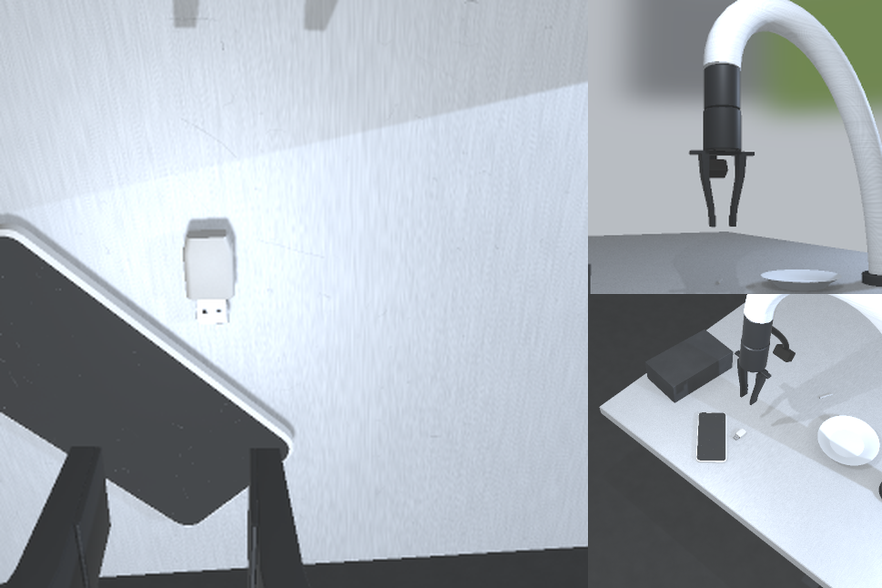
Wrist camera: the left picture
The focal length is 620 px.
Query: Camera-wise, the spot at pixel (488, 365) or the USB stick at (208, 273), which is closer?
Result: The USB stick at (208, 273) is closest.
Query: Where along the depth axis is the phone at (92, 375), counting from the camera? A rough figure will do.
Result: Maybe 24 cm.
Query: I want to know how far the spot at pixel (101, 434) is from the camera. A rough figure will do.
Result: It's about 26 cm away.
